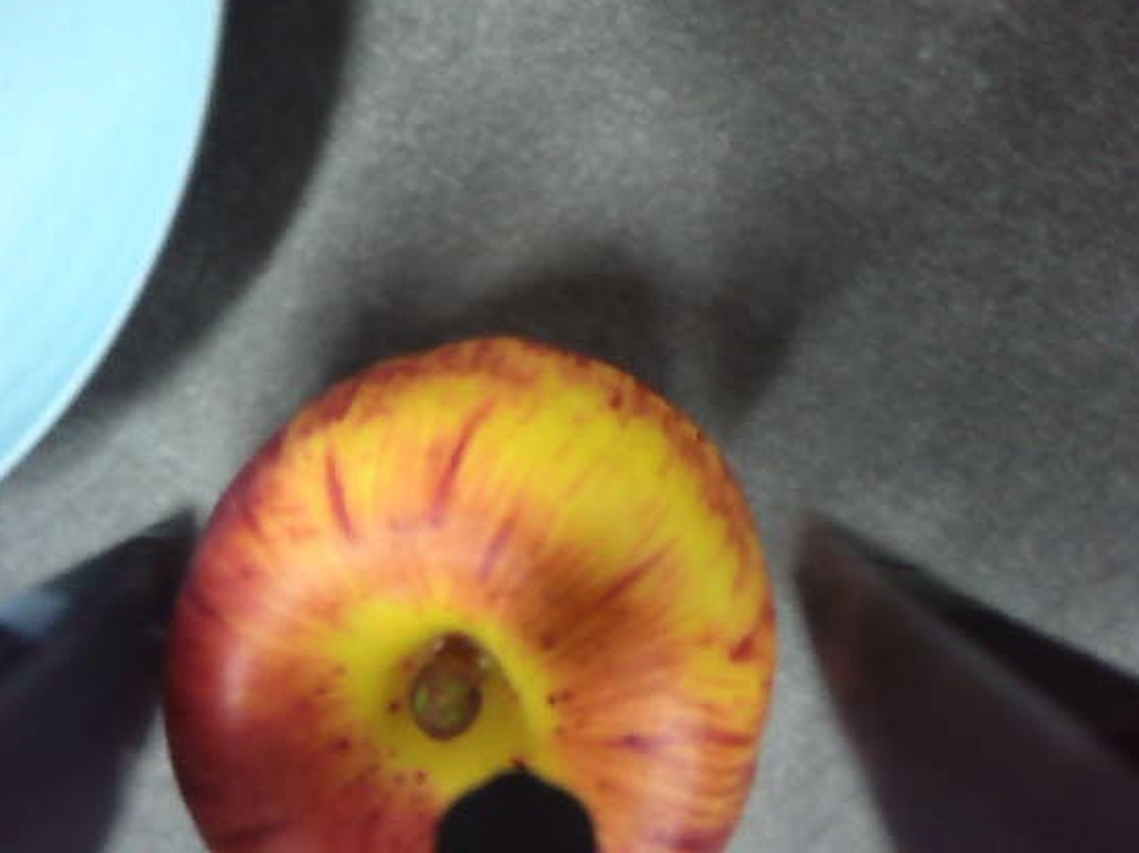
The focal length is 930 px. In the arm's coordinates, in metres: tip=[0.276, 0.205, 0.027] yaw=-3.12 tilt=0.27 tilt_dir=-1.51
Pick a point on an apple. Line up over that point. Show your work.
Apple: at (487, 564)
Spot straight below the gripper: (500, 533)
Error right in the picture ≈ -0.001 m
Error up in the picture ≈ 0.010 m (as if seen from straight overhead; perspective puts the point's pixel below the landing spot)
Picture right, in the arm's axes = (cos(yaw), sin(yaw)) = (cos(-3.12), sin(-3.12)) = (-1.000, -0.022)
Picture up, in the arm's axes = (-sin(yaw), cos(yaw)) = (0.022, -1.000)
Move = error right × picture right + error up × picture up = -0.001 × (-1.000, -0.022) + 0.010 × (0.022, -1.000) = (0.001, -0.010) m
Goal = tip + move = (0.276, 0.205) + (0.001, -0.010) = (0.277, 0.195) m
Distance to move = √(0.001² + (-0.010)²) = 0.010 m
Lined up before moving (within 0.02 m)? 0.010 < 0.02, so yes
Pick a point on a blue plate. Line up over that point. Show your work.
Blue plate: at (21, 9)
Spot straight below the gripper: (500, 533)
Error right in the picture ≈ -0.072 m
Error up in the picture ≈ 0.075 m
Picture right, in the arm's axes = (cos(yaw), sin(yaw)) = (cos(-3.12), sin(-3.12)) = (-1.000, -0.022)
Picture up, in the arm's axes = (-sin(yaw), cos(yaw)) = (0.022, -1.000)
Move = error right × picture right + error up × picture up = -0.072 × (-1.000, -0.022) + 0.075 × (0.022, -1.000) = (0.074, -0.073) m
Goal = tip + move = (0.276, 0.205) + (0.074, -0.073) = (0.350, 0.132) m
Distance to move = √(0.074² + (-0.073)²) = 0.104 m
Lined up before moving (within 0.02 m)? 0.104 ≥ 0.02, so no
